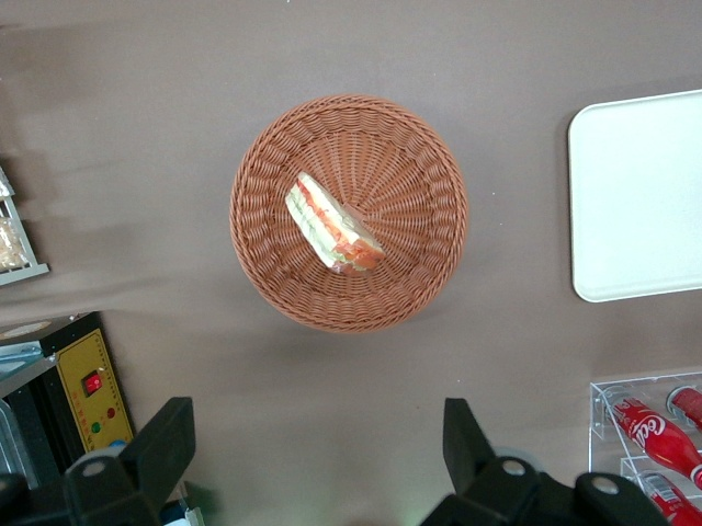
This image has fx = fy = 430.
Hand frame: the spot @ <333, 224>'s up/down offset from the tool axis?
The spot @ <333, 224> is 0.050 metres up.
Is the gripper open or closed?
The gripper is open, with its two black fingers spread wide apart.
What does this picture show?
It shows a wrapped sandwich in a round wicker basket on a grey surface, with a white tray, red bottles in a clear rack, a black and yellow appliance and a black gripper around the edges.
How far left or right of the fingertips is the basket @ <270, 258>?
About 0.096 metres to the left, I think.
How far ahead along the tool axis is the basket @ <270, 258> from the TCP?
Approximately 0.407 metres.
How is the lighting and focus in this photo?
The scene is evenly lit with soft shadows, and most of it is in fairly clear focus.
